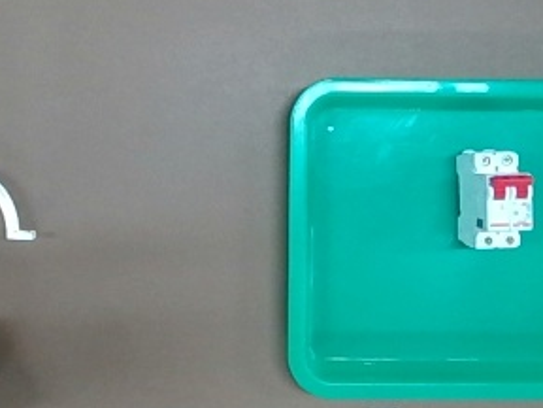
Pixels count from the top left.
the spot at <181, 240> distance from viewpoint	25 inches
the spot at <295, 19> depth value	24 inches
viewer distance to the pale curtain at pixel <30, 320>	not in frame
